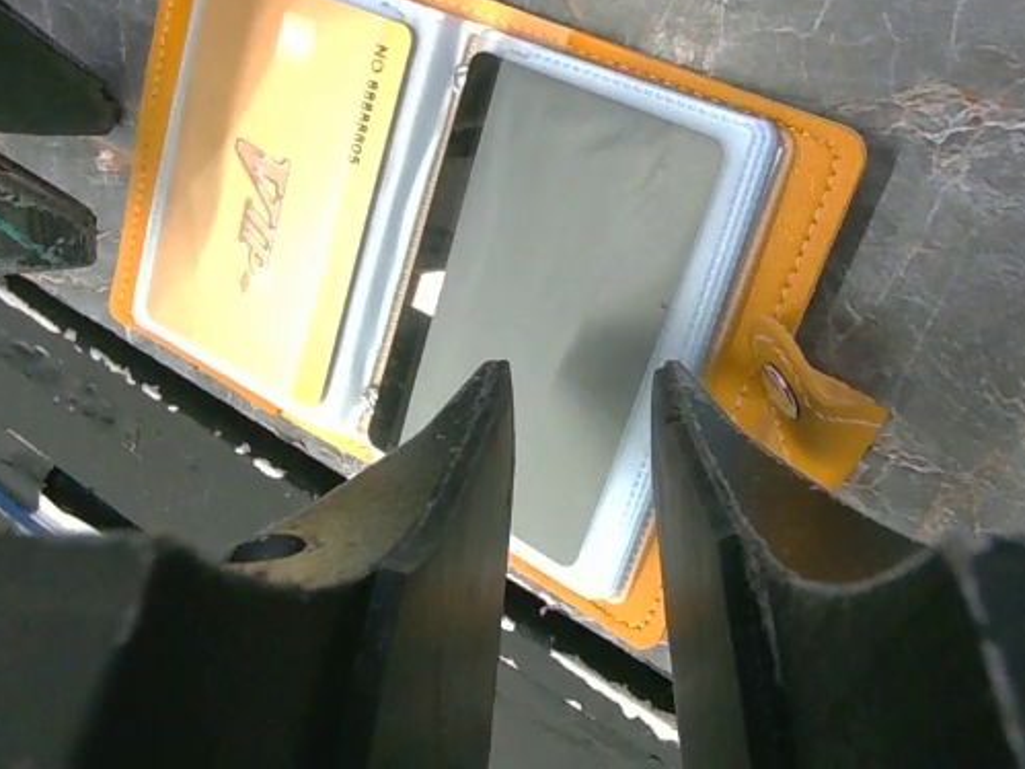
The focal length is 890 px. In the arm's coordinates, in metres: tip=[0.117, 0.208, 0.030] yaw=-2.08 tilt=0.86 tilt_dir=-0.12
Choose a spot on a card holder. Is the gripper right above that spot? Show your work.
Card holder: pixel (785, 171)
Spot straight below the gripper: (613, 362)
Gap right in the image ~ 0.029 m
Gap up in the image ~ 0.034 m
Image right, in the arm's axes = (cos(yaw), sin(yaw)) = (cos(-2.08), sin(-2.08)) = (-0.487, -0.873)
Image up, in the arm's axes = (-sin(yaw), cos(yaw)) = (0.873, -0.487)
Move = gap right * image right + gap up * image up = 0.029 * (-0.487, -0.873) + 0.034 * (0.873, -0.487) = (0.016, -0.042) m
Goal = tip + move = (0.117, 0.208) + (0.016, -0.042) = (0.133, 0.166) m
Length of the move = sqrt(0.016**2 + (-0.042)**2) = 0.045 m
Lined up (within 0.02 m)? 0.045 >= 0.02, so no
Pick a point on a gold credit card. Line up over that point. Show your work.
Gold credit card: pixel (296, 64)
Spot straight below the gripper: (613, 362)
Gap right in the image ~ -0.071 m
Gap up in the image ~ 0.057 m
Image right, in the arm's axes = (cos(yaw), sin(yaw)) = (cos(-2.08), sin(-2.08)) = (-0.487, -0.873)
Image up, in the arm's axes = (-sin(yaw), cos(yaw)) = (0.873, -0.487)
Move = gap right * image right + gap up * image up = -0.071 * (-0.487, -0.873) + 0.057 * (0.873, -0.487) = (0.084, 0.034) m
Goal = tip + move = (0.117, 0.208) + (0.084, 0.034) = (0.201, 0.242) m
Length of the move = sqrt(0.084**2 + 0.034**2) = 0.091 m
Lined up to begin with (within 0.02 m)? 0.091 >= 0.02, so no
